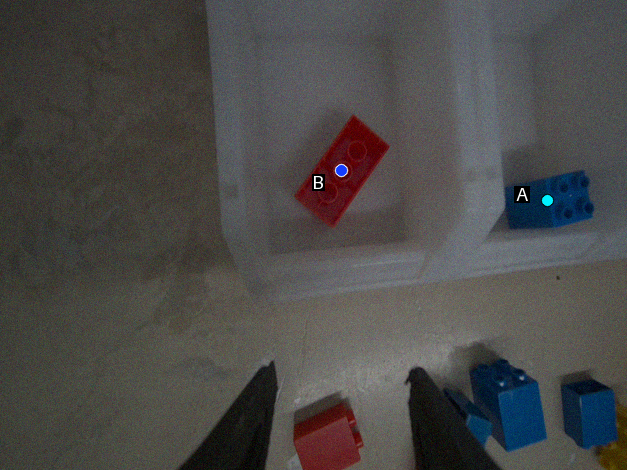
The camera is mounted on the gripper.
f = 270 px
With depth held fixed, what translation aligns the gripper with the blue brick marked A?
Right by 5.4 inches / up by 1.0 inches.

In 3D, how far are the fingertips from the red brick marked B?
4.6 inches.

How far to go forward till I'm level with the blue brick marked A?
4.1 inches.

